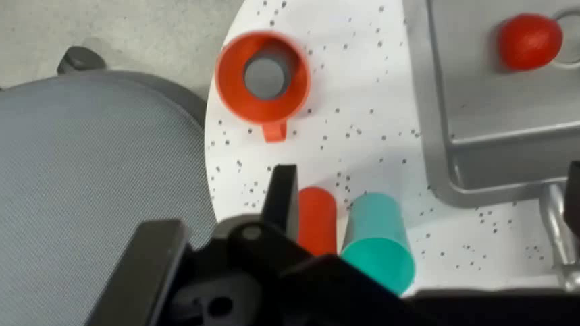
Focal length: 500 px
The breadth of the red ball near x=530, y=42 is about 4.4 cm.
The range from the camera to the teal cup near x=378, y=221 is 31.1 cm.
